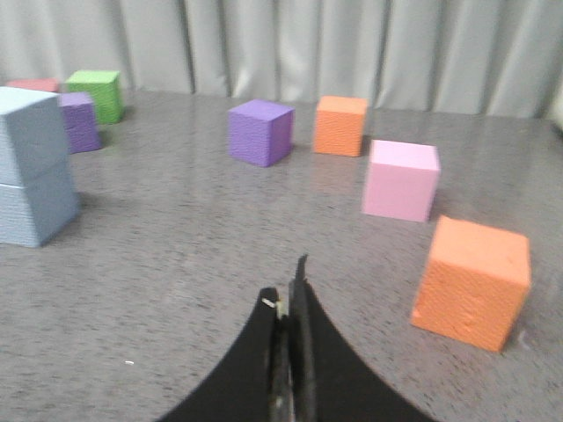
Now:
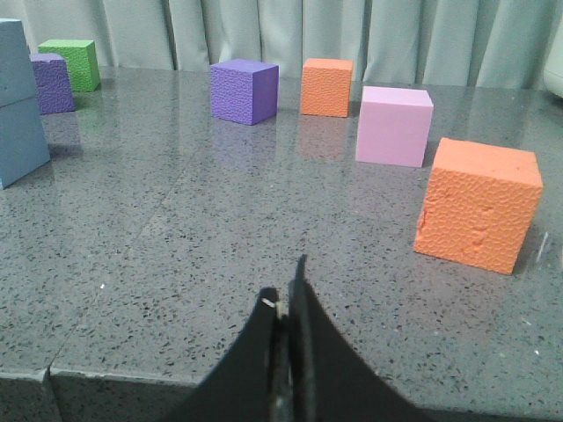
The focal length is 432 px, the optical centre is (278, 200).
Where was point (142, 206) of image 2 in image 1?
[164, 269]
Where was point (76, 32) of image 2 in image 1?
[101, 58]
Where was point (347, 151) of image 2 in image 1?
[356, 201]
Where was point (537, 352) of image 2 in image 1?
out of view
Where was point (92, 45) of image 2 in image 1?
[118, 78]
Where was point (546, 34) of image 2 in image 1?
[562, 64]
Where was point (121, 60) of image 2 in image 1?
[142, 81]
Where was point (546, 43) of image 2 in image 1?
[561, 72]
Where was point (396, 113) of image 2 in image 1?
[402, 173]
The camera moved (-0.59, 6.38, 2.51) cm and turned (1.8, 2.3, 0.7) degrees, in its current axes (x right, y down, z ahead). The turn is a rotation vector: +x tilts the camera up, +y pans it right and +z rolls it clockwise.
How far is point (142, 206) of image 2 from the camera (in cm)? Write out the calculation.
Match in image 1: (164, 269)
Lens distortion: small
Corrected for the turn = (164, 269) rotated by (-1.8, -2.3, -0.7) degrees = (145, 285)
Disparity in y = 285 − 206 = 79 px
Pixels from centre = 285 − 200 = 85 px
Depth = (focal length × move down − pixels from centre × move ahead) ÷ disparity = (432 × 6.38 − 85 × 2.51) ÷ 79 = (2756.16 − 213.35) ÷ 79 = 2542.81 ÷ 79 = 32.2 cm
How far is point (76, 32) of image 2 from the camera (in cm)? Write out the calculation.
Match in image 1: (101, 58)
Lens distortion: small
Corrected for the turn = (101, 58) rotated by (-1.8, -2.3, -0.7) degrees = (81, 73)
Disparity in y = 73 − 32 = 41 px
Pixels from centre = 73 − 200 = -127 px
Depth = (focal length × move down − pixels from centre × move ahead) ÷ disparity = (432 × 6.38 − (-127) × 2.51) ÷ 41 = (2756.16 − (-318.77)) ÷ 41 = 3074.93 ÷ 41 = 75.0 cm
